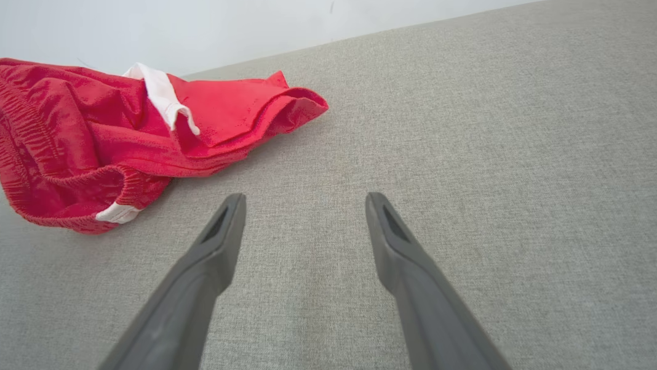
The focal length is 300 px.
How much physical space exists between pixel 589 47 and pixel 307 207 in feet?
0.966

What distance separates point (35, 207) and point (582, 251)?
36.1cm

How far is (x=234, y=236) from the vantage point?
0.090 m

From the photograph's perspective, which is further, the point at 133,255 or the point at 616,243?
the point at 133,255

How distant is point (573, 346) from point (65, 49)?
2.976 ft

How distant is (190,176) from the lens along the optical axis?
0.768 ft

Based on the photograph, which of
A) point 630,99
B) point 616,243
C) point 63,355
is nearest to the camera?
point 616,243

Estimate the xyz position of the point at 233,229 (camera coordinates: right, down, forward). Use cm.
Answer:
(-2.9, 1.3, 9.0)

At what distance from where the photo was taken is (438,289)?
0.074 meters

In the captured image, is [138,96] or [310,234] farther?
[138,96]

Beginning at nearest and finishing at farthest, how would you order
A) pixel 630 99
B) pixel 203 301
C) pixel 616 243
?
pixel 203 301 < pixel 616 243 < pixel 630 99

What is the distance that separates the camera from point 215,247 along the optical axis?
0.262ft

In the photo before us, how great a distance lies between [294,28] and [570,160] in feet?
1.624

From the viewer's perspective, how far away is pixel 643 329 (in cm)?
14.1

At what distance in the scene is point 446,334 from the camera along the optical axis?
0.216 ft

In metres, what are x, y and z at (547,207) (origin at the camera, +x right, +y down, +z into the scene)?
(0.129, 0.013, 0.181)

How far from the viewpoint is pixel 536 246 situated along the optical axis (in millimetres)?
171

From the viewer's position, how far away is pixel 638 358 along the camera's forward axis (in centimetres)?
13.6

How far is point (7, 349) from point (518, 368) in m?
0.337

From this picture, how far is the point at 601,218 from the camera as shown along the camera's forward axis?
0.563 feet

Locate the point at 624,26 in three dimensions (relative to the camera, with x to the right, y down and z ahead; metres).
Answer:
(0.293, -0.156, 0.287)

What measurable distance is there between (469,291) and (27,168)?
311 millimetres
